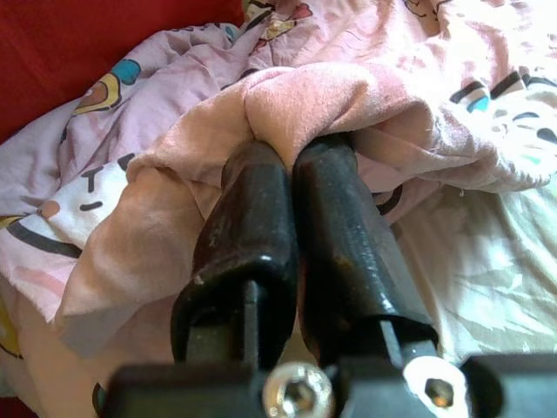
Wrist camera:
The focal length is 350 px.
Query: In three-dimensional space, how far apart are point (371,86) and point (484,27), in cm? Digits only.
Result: 41.9
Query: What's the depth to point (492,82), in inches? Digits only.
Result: 14.0
